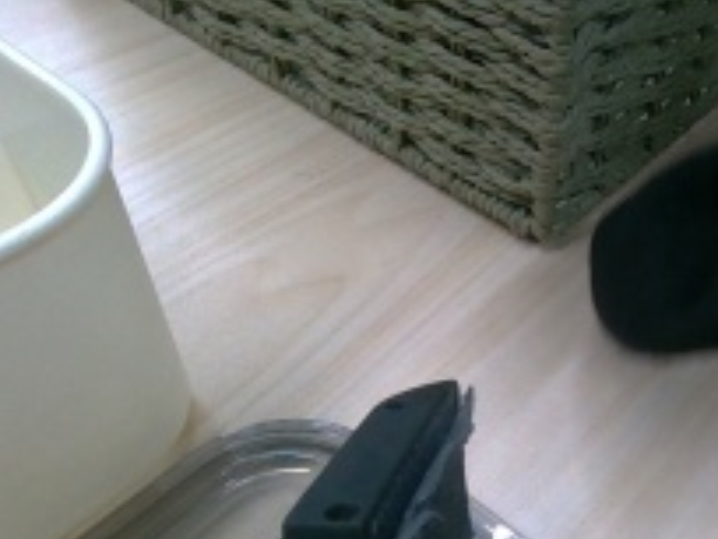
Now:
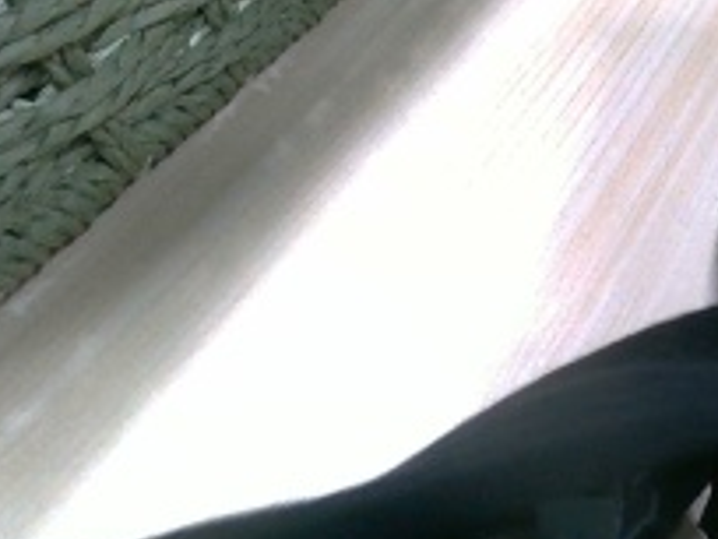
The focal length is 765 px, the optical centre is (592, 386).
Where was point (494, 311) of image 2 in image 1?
out of view
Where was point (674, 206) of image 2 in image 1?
out of view
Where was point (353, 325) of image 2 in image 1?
out of view
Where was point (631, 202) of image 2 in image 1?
out of view
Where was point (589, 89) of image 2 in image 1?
out of view
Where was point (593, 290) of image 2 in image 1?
out of view
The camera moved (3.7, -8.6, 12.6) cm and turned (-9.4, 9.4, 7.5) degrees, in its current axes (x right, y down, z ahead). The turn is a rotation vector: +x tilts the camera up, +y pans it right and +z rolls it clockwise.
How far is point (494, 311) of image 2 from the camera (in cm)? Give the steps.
In image 1: out of view, so can't triangulate
Depth by eye ≈ 12.3 cm
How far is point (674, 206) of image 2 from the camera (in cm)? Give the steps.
In image 1: out of view, so can't triangulate
Depth by eye ≈ 14.3 cm
